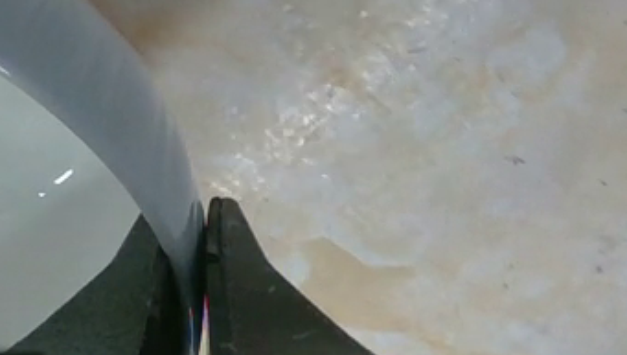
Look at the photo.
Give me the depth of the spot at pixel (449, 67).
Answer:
7 in.
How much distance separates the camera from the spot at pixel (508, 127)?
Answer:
8 in.
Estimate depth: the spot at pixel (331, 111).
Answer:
8 in.
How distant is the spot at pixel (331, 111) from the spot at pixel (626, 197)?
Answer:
3 in.
